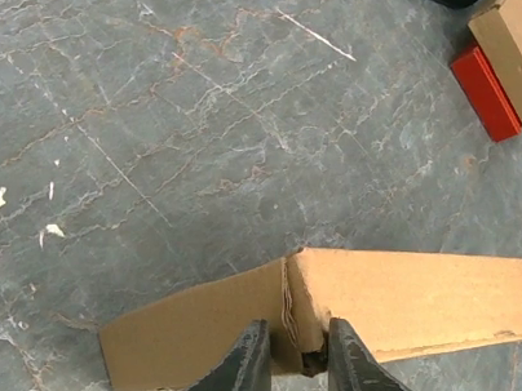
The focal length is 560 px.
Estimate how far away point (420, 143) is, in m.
0.417
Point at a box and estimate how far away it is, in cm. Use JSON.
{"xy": [430, 303], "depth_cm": 17.8}
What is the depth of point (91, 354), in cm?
23.8
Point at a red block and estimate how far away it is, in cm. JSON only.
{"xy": [472, 71], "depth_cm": 45.5}
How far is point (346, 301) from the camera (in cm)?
15.4
